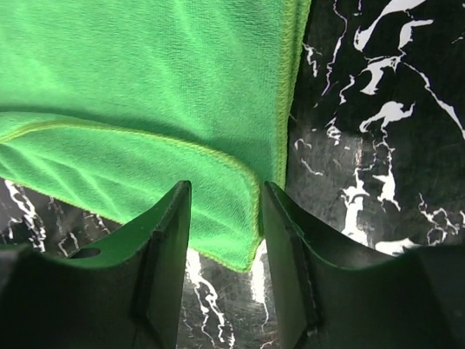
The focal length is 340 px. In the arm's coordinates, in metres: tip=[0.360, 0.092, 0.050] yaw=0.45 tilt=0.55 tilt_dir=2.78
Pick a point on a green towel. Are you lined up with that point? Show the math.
Green towel: at (123, 64)
Where the gripper would land: (250, 155)
Gap right in the image ≈ -0.073 m
Gap up in the image ≈ 0.041 m
Image right, in the arm's axes = (cos(yaw), sin(yaw)) = (cos(0.45), sin(0.45)) = (0.900, 0.435)
Image up, in the arm's axes = (-sin(yaw), cos(yaw)) = (-0.435, 0.900)
Move = gap right × image right + gap up × image up = -0.073 × (0.900, 0.435) + 0.041 × (-0.435, 0.900) = (-0.084, 0.005) m
Target = tip + move = (0.360, 0.092) + (-0.084, 0.005) = (0.276, 0.097) m
Length of the move = √((-0.084)² + 0.005²) = 0.084 m
Lined up (within 0.02 m)? 0.084 ≥ 0.02, so no
